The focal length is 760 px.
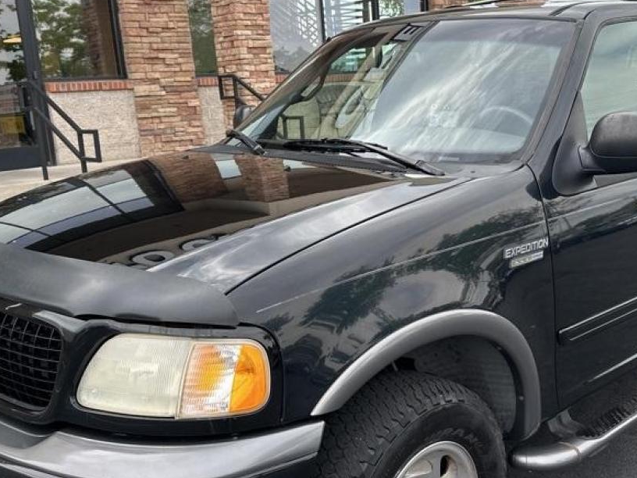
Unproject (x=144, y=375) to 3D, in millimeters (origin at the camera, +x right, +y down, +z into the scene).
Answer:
(-425, 334, 1875)

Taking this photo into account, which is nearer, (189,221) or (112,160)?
(189,221)

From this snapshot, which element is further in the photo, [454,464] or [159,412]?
[454,464]

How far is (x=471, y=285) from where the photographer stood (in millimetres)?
2290

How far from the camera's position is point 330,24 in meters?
14.4

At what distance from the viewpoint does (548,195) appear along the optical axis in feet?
8.42

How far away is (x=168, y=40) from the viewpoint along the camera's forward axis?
1162cm

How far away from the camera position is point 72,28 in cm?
1125

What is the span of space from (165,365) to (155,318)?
118 mm

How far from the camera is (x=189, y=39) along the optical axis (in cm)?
1184

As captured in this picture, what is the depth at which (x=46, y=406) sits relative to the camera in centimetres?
200

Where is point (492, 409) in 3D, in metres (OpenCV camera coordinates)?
(0.61, 0.59, 2.58)

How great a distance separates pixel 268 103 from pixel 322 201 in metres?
1.57

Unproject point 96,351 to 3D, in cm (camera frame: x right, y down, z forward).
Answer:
(-55, 28, 191)

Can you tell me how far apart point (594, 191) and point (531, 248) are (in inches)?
17.3

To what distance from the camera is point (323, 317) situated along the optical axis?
6.44ft

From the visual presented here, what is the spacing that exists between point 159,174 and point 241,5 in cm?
773

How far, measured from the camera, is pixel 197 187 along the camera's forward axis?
2.69 m

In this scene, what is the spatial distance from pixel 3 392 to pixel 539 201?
69.3 inches

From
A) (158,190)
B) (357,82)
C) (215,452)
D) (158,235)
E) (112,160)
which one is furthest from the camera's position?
(112,160)

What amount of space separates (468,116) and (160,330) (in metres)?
1.50

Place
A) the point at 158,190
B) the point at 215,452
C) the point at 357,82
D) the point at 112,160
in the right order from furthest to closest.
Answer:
1. the point at 112,160
2. the point at 357,82
3. the point at 158,190
4. the point at 215,452
